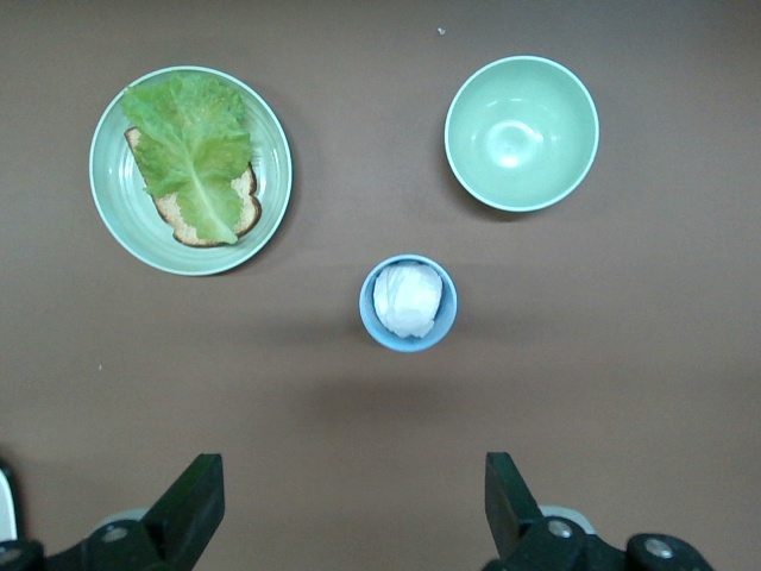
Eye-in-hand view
my fingertips and the green plate seen at x=268, y=125, less than 200 mm apart? True or false?
False.

What's the planar correction from the current tool axis to the pale-green bowl seen at x=521, y=133? No need to be exact.
Right 142 mm; up 189 mm.

How far forward is the pale-green bowl seen at x=521, y=133, measured from the fingertips along where the gripper points? No need to be exact.
298 mm.

